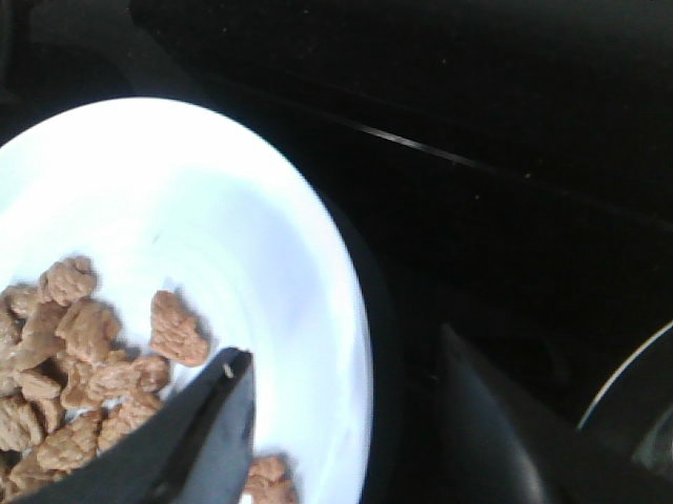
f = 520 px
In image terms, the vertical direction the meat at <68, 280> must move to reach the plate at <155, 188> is up.
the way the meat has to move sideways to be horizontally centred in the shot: right.
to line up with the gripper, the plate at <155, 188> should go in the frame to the right.
